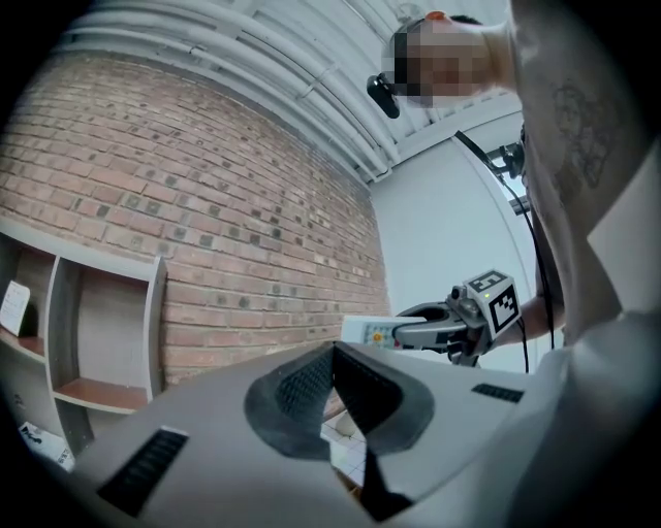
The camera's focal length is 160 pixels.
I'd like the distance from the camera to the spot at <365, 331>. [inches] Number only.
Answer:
8.7
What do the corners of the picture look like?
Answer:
The corners are black because of the round, wide-angle lens view.
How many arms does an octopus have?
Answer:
eight
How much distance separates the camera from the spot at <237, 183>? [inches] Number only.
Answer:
21.7
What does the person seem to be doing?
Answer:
handling an object with grippers
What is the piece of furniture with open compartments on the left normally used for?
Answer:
storing or displaying things
